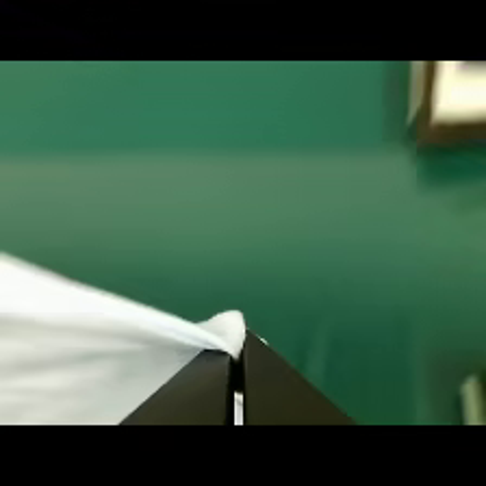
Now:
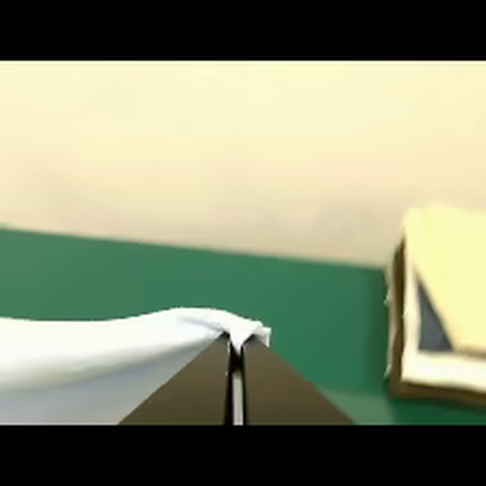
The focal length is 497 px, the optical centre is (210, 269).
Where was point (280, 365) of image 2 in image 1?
on the gripper
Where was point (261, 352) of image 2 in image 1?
on the gripper
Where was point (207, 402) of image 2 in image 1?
on the gripper
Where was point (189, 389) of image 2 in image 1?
on the gripper
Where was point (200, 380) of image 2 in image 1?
on the gripper
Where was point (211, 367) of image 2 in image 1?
on the gripper
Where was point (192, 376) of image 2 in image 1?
on the gripper
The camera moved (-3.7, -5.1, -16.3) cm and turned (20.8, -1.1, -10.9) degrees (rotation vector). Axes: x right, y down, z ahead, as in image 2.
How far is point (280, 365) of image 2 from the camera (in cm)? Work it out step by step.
Match in image 1: it moves with the camera, so can't triangulate
Depth: about 13.3 cm
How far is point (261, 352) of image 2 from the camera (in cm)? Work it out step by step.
Match in image 1: it moves with the camera, so can't triangulate
Depth: about 15.1 cm
